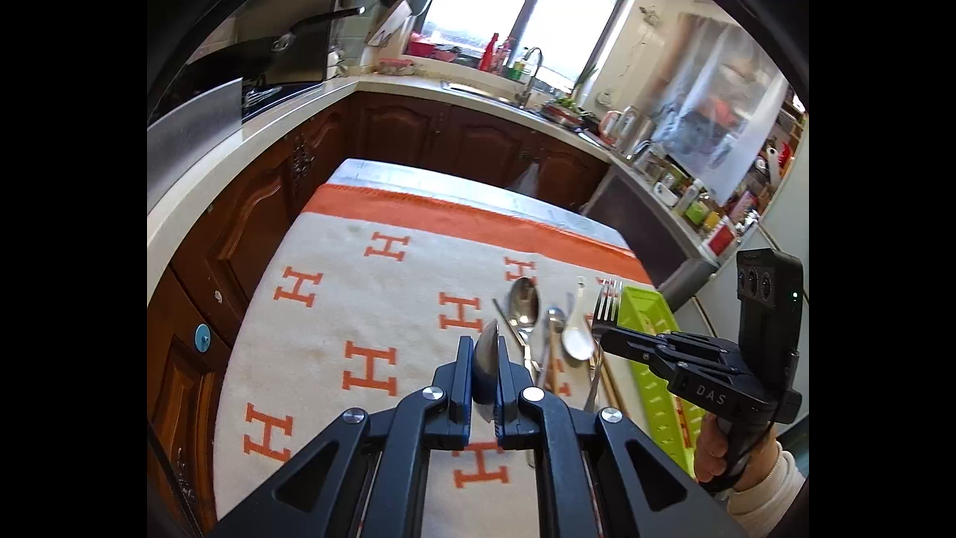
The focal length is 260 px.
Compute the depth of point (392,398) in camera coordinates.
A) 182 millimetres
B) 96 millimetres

A)

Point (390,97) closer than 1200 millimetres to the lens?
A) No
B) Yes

B)

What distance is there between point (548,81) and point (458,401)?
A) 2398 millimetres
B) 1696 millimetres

B)

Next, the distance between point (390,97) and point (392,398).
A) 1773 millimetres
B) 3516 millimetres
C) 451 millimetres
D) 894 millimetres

D)

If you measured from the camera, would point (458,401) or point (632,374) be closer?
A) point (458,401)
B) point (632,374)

A)

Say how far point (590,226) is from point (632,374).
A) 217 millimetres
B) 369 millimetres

B)

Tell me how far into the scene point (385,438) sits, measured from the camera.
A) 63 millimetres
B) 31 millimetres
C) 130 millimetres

A)

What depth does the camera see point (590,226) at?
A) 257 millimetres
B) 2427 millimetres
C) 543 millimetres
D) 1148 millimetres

C)

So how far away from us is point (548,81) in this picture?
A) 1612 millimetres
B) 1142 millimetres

B)

